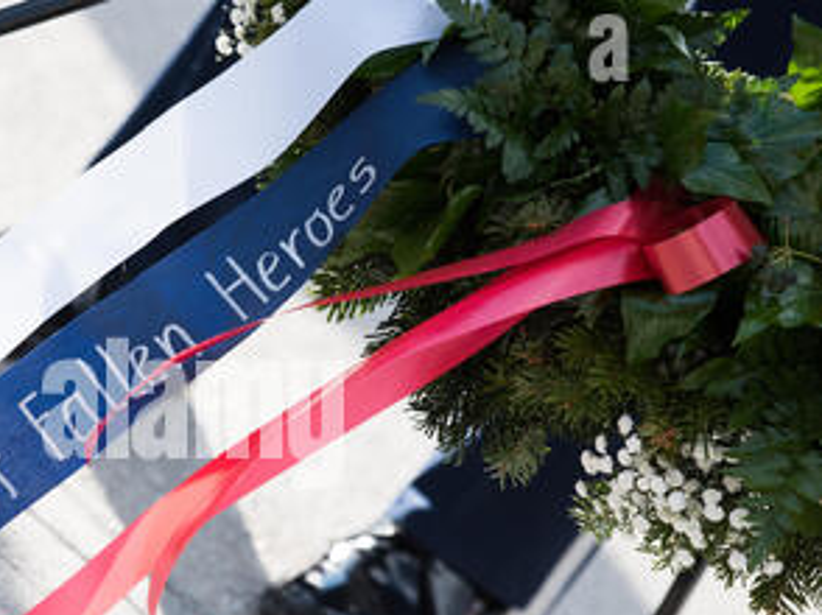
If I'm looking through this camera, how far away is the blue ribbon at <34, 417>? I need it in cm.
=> 155.5 cm from the camera.
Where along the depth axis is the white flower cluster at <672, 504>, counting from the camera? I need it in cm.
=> It's 150.6 cm away.
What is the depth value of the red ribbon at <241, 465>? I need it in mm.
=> It's roughly 1563 mm from the lens.
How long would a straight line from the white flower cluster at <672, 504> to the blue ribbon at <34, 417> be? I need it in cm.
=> Estimated: 40.0 cm.
